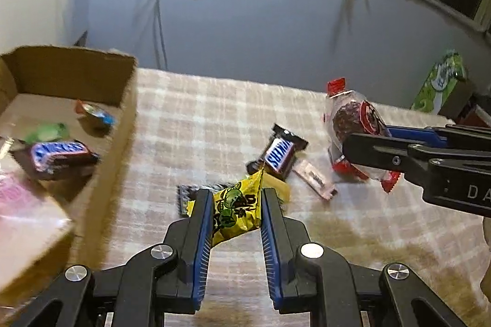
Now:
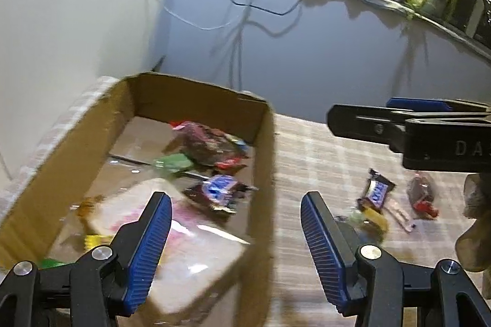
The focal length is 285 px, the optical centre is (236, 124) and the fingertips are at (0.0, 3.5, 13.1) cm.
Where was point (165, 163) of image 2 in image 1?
[31, 137]
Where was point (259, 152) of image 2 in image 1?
[123, 113]
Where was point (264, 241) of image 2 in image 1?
[99, 216]
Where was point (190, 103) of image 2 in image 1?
[64, 71]
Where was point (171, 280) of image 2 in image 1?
out of view
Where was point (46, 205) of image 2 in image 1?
out of view
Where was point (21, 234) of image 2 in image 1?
out of view
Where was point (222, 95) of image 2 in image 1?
[91, 58]
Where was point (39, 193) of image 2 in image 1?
out of view
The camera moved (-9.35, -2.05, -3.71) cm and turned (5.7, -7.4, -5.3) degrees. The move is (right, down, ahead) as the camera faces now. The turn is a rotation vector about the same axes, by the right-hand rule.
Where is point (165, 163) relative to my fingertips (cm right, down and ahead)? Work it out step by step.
In image 1: (31, 137)
Lens distortion: too large to triangulate
Depth ≈ 27.4 cm
Right of the camera ≈ -7.0 cm
Down from the camera ≈ 3.9 cm
Offset = (right, down, depth) − fingertips = (-7.0, 3.9, 27.4) − (0.0, 3.5, 13.1) = (-7.0, 0.4, 14.3) cm
Would the fingertips close on that exact spot? no
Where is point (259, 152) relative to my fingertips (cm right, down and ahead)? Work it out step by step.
In image 1: (123, 113)
Lens distortion: small
Corrected for the turn = (123, 113) rotated by (-5.7, 7.4, 5.3) degrees = (164, 133)
Shift in x = 164 − 259 = -95 px
Pixels from centre = 164 − 236 = -72 px
Depth = (focal length × move right − pixels from centre × move ahead) / shift = (285 × (-9.35) − (-72) × (-3.71)) / (-95) = (-2664.75 − 267.12) / (-95) = -2931.87 / (-95) = 30.9 cm
Right of the camera = (x − centre x) × depth / focal length = (259 − 236) × 30.9 / 285 = 2.5 cm
Down from the camera = (y − centre y) × depth / focal length = (152 − 124) × 30.9 / 285 = 3.0 cm
Offset = (right, down, depth) − fingertips = (2.5, 3.0, 30.9) − (0.0, 3.5, 13.1) = (2.5, -0.5, 17.8) cm
Would the fingertips close on that exact spot? no
